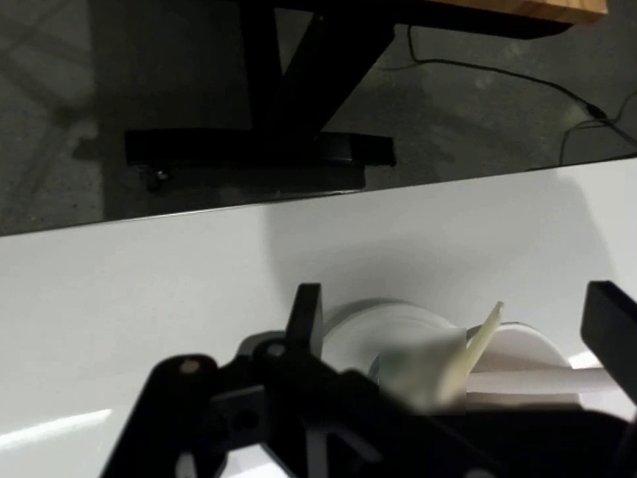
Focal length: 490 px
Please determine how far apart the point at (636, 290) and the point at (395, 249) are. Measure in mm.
249 mm.
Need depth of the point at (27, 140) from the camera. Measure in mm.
1106 mm.
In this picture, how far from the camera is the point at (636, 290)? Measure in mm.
427 mm.
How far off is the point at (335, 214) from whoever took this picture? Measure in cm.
34.9 cm.
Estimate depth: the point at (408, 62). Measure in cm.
146.6 cm.
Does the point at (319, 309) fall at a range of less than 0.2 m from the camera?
Yes.
